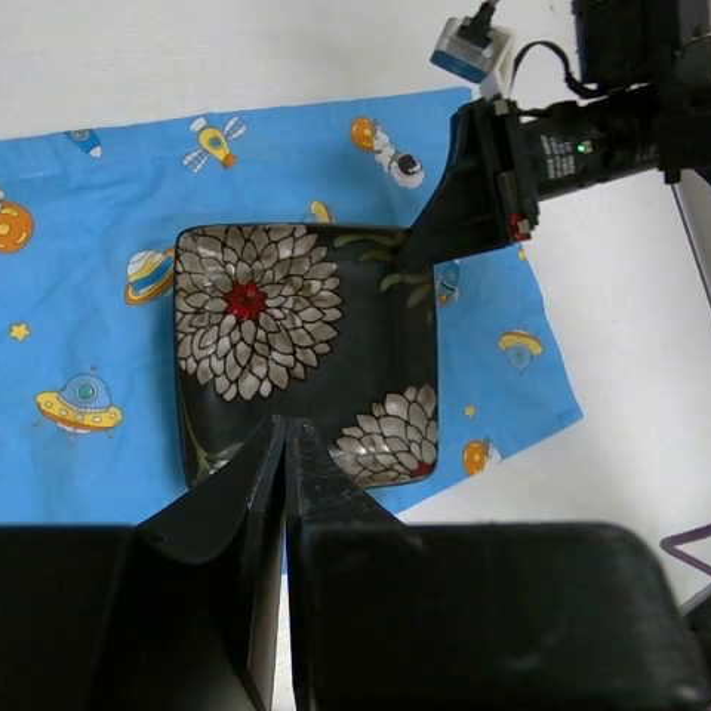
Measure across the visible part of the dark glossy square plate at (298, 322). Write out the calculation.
Actual size ~ 20.2 cm
Edge pixels: (177, 358), (436, 353)
Size in pixels = sqrt((436 - 177)**2 + (358 - 353)**2) = 259 px
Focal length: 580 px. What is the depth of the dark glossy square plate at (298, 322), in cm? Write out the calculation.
Distance from the camera = focal length * actual size / size in pixels = 580 * 20.2 / 259 = 45.2 cm
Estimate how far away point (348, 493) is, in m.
0.092
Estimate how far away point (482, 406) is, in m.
0.537
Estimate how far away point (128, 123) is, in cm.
43.9
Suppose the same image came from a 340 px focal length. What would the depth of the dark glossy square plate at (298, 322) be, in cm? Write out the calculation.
Distance from the camera = focal length * actual size / size in pixels = 340 * 20.2 / 259 = 26.5 cm
